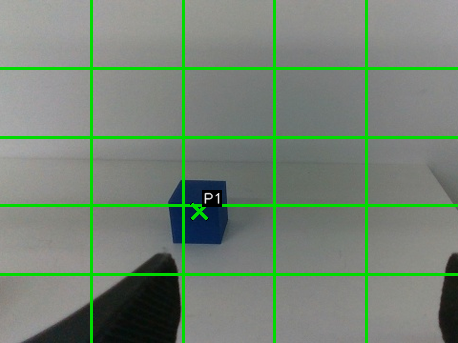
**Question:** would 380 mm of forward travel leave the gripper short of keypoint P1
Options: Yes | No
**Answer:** No

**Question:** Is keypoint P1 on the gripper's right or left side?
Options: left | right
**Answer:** left

